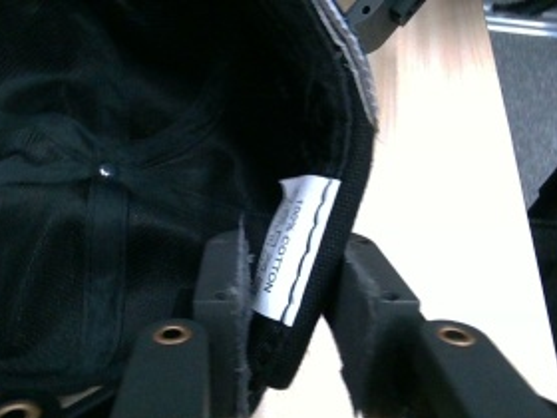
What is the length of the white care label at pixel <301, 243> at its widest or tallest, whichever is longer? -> Approx. 33 mm
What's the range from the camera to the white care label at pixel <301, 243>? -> Approx. 94 mm
